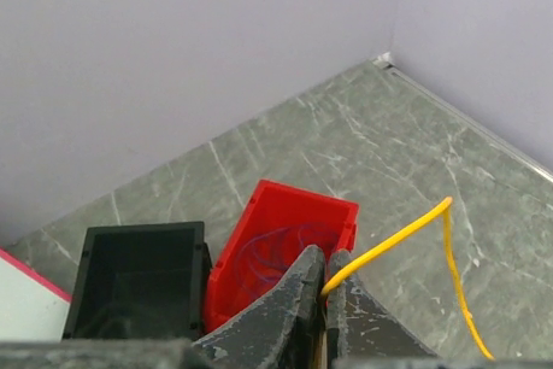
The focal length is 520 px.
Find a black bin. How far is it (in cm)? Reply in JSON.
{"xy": [143, 264], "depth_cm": 59.2}
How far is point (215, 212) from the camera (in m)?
0.667
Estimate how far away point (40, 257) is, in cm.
60.5
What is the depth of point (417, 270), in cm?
63.6
